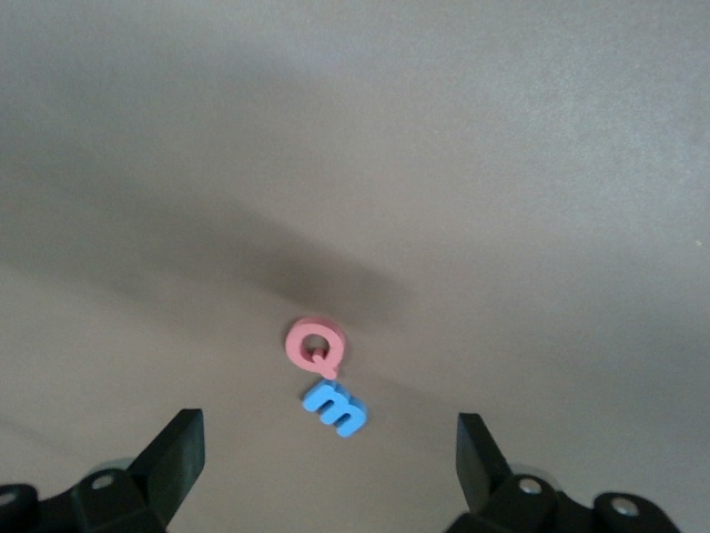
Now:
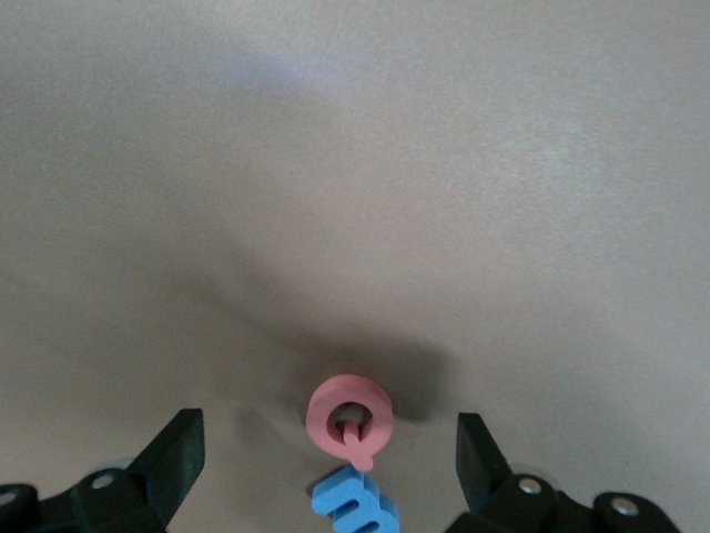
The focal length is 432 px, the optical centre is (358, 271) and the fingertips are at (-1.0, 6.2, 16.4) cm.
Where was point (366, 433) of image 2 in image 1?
[327, 353]
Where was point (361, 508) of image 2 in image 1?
[336, 404]
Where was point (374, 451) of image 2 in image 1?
[335, 365]
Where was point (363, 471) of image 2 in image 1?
[331, 379]
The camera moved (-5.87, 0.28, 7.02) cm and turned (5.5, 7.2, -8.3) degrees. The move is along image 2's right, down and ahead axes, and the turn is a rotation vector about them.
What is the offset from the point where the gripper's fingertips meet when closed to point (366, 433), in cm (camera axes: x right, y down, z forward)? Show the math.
Same point in image 1: (327, 353)
Lens distortion: small
With the camera's turn undone = (327, 353) rotated by (-5.5, -7.2, 8.3) degrees = (255, 389)
Parallax in x = 255 - 366 = -111 px
Pixels from centre = 255 - 358 = -103 px
Depth = (focal length × move right - pixels from centre × move ahead) / parallax = (432 × (-5.87) - (-103) × 7.02) / (-111) = (-2535.84 - (-723.06)) / (-111) = -1812.78 / (-111) = 16.3 cm
Right of the camera = (x - centre x) × depth / focal length = (366 - 358) × 16.3 / 432 = 0.3 cm
Down from the camera = (y - centre y) × depth / focal length = (433 - 271) × 16.3 / 432 = 6.1 cm
Offset = (right, down, depth) - fingertips = (0.3, 6.1, 16.3) - (-1.0, 6.2, 16.4) = (1.3, -0.1, -0.1) cm
Is that point where the fingertips would close? yes
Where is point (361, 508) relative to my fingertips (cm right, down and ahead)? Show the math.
Same point in image 1: (336, 404)
Lens distortion: small
With the camera's turn undone = (336, 404) rotated by (-5.5, -7.2, 8.3) degrees = (256, 445)
Parallax in x = 256 - 361 = -105 px
Pixels from centre = 256 - 358 = -102 px
Depth = (focal length × move right - pixels from centre × move ahead) / parallax = (432 × (-5.87) - (-102) × 7.02) / (-105) = (-2535.84 - (-716.04)) / (-105) = -1819.8 / (-105) = 17.3 cm
Right of the camera = (x - centre x) × depth / focal length = (361 - 358) × 17.3 / 432 = 0.1 cm
Down from the camera = (y - centre y) × depth / focal length = (508 - 271) × 17.3 / 432 = 9.5 cm
Offset = (right, down, depth) - fingertips = (0.1, 9.5, 17.3) - (-1.0, 6.2, 16.4) = (1.1, 3.3, 0.9) cm
Is that point where the fingertips would close? no
